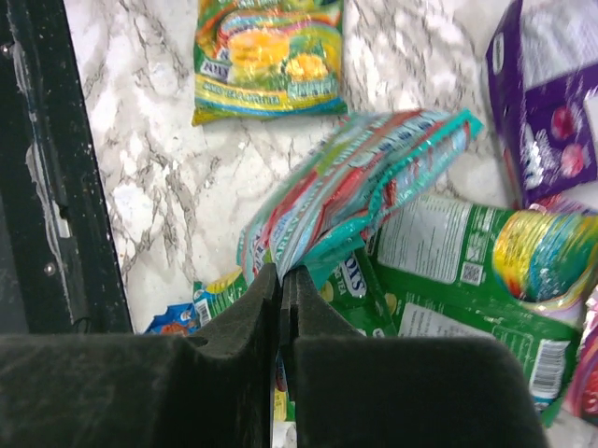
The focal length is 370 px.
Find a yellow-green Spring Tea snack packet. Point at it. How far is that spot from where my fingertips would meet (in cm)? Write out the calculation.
Where the fingertips would meet: at (283, 270), depth ~ 14.9 cm
Yellow-green Spring Tea snack packet: at (268, 55), depth ~ 27.9 cm
Ahead = object depth - fingertip depth = 27.9 - 14.9 = 13.0 cm
Right of the fingertips ~ -1.8 cm
Down from the fingertips ~ -14.8 cm
Total distance = sqrt(ahead**2 + right**2 + down**2) = sqrt(13.0**2 + (-1.8)**2 + (-14.8)**2) = 19.8 cm
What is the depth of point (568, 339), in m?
0.206
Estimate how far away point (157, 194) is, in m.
0.339
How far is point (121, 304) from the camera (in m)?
0.349
